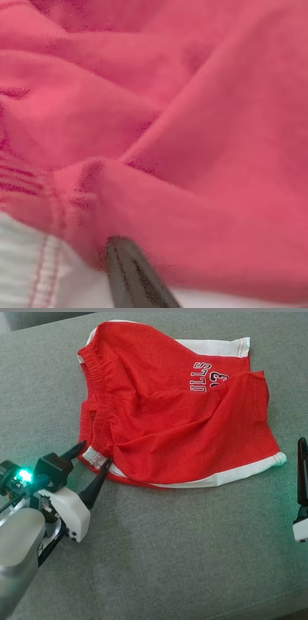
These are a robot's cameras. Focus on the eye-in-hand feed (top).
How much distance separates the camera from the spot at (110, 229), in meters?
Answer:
0.106 meters
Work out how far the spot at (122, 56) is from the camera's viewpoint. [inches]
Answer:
5.3 inches
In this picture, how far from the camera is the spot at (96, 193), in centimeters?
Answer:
10.5 centimeters
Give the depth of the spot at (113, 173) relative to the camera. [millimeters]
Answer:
107 millimeters
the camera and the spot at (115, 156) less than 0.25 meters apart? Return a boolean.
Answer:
true
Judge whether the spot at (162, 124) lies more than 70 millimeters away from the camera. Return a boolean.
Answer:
true
